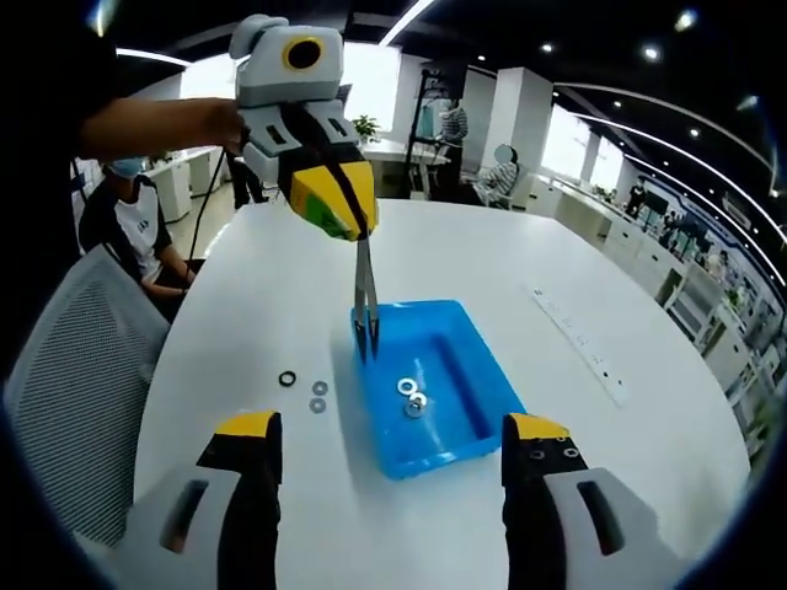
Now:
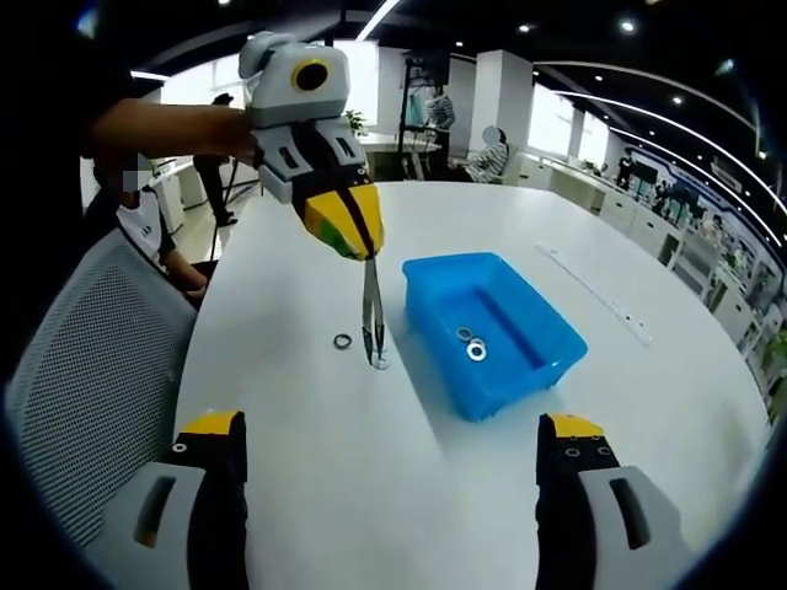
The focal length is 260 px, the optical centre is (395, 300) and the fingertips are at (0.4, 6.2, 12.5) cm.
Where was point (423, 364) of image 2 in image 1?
[357, 414]
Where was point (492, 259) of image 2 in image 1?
[454, 308]
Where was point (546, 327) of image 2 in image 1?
[494, 393]
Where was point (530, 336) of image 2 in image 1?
[479, 395]
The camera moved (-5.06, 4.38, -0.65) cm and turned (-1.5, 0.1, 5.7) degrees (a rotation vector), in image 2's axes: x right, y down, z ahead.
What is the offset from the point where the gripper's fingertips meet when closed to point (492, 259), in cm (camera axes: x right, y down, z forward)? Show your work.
Match in image 1: (454, 308)
Lens distortion: too large to triangulate
Estimated depth ≈ 29.4 cm
Right of the camera ≈ 11.7 cm
Down from the camera ≈ -4.8 cm
Offset = (right, down, depth) - fingertips = (11.7, -4.8, 29.4) - (0.4, 6.2, 12.5) = (11.3, -11.0, 16.9) cm
Would closing now pinch that exact spot? no
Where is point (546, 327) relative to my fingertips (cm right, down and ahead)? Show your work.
Match in image 1: (494, 393)
Lens distortion: too large to triangulate
Estimated depth ≈ 22.4 cm
Right of the camera ≈ 14.9 cm
Down from the camera ≈ 2.7 cm
Offset = (right, down, depth) - fingertips = (14.9, 2.7, 22.4) - (0.4, 6.2, 12.5) = (14.5, -3.5, 9.9) cm
Would closing now pinch that exact spot? no
